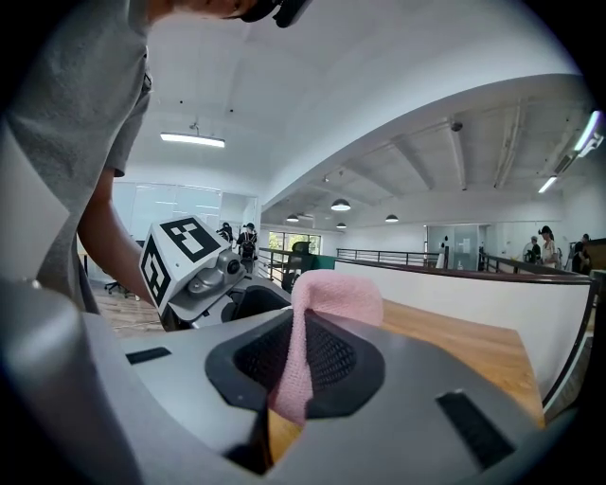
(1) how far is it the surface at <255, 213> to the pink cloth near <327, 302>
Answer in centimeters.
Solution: Approximately 379.2 cm.
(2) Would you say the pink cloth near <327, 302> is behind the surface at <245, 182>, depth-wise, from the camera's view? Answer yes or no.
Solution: No.
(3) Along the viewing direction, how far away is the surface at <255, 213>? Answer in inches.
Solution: Approximately 141.8 in.
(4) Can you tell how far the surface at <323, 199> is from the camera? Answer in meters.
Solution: Approximately 5.738 m.
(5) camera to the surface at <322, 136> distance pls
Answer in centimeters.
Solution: Approximately 169.4 cm.
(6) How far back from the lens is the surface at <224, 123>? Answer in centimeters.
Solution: Approximately 238.1 cm.
